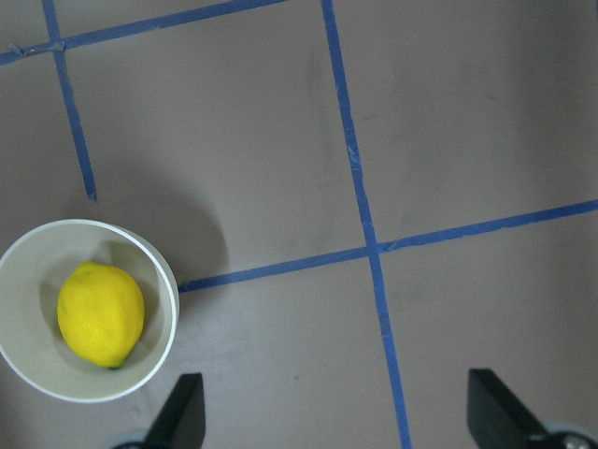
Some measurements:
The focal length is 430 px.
gripper aperture needed for the lemon located at (101, 313)? Say it as you would aloud.
seventy-six millimetres
Find the depth of the lemon located at (101, 313). Say it as you would aloud.
three hundred fifty-seven millimetres
